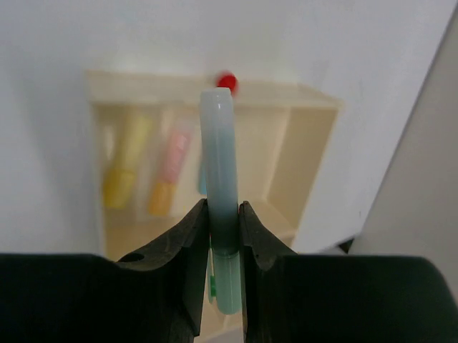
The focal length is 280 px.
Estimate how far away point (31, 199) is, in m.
0.253
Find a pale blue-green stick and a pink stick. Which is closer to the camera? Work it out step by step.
Pale blue-green stick: pixel (218, 156), depth: about 11.9 cm
Pink stick: pixel (170, 171), depth: about 30.2 cm
Compare the depths: 11.9 < 30.2
Closer to the camera: pale blue-green stick
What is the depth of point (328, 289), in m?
0.032
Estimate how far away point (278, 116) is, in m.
0.335
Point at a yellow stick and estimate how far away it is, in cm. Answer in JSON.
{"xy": [124, 164], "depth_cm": 27.0}
